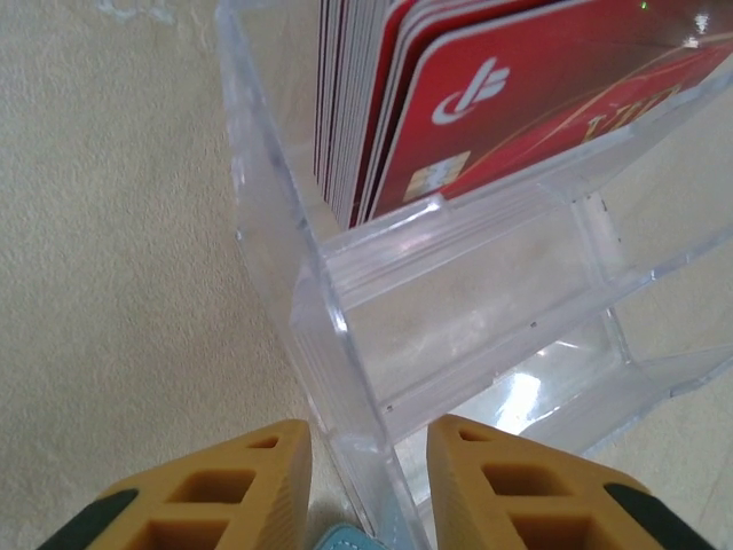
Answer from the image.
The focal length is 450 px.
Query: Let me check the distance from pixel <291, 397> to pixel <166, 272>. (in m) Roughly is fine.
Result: Somewhere around 0.05 meters.
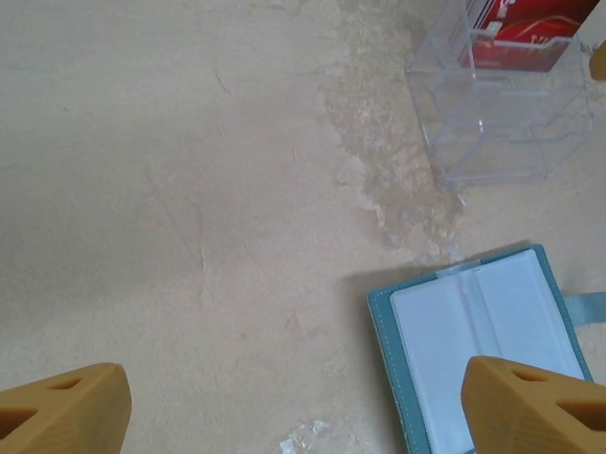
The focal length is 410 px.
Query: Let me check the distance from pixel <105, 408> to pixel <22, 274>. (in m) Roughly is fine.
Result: Somewhere around 0.14 meters.
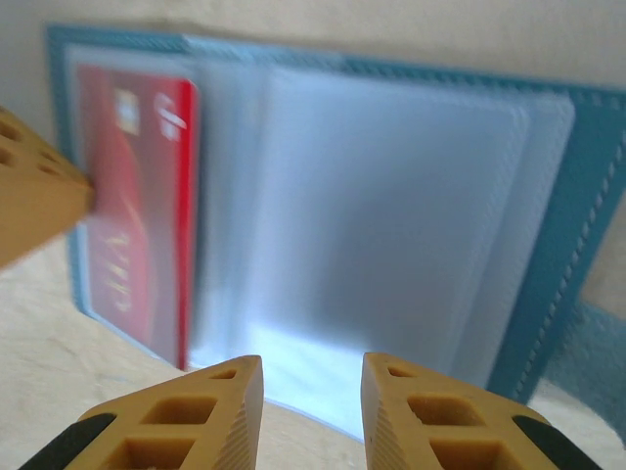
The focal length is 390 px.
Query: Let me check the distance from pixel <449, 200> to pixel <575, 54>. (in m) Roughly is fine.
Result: Somewhere around 0.04 meters.
